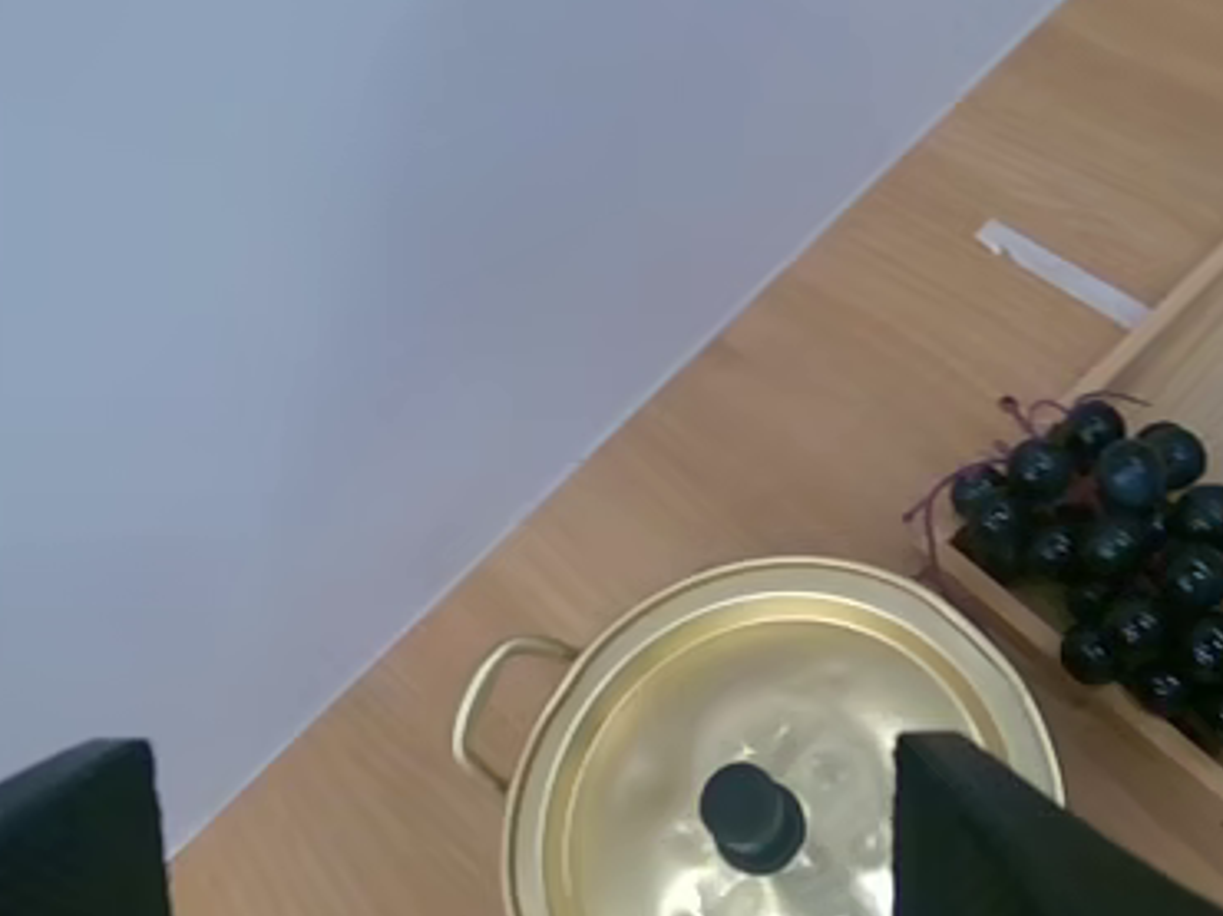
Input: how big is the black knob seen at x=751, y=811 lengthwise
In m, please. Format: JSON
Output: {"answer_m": 0.03}
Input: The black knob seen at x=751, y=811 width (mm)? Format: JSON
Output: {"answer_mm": 23}
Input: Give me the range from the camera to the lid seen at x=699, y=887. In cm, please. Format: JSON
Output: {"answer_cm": 37}
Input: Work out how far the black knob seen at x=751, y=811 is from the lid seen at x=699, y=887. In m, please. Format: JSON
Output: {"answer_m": 0.04}
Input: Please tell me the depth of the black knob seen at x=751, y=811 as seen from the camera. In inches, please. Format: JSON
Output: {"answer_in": 14}
